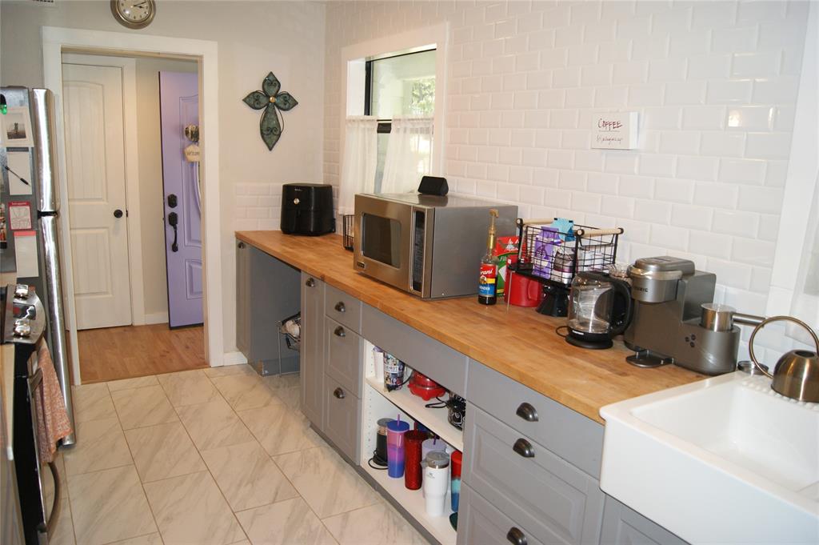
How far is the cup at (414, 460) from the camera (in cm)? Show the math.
Endpoints: (416, 430), (410, 490)
True size ~ 26.2 cm
Apparent size = sqrt((416 - 410)**2 + (490 - 430)**2) = 60 px
Focal length ~ 610 px
Depth = focal length * true size / apparent size = 610 * 26.2 / 60 = 266.4 cm
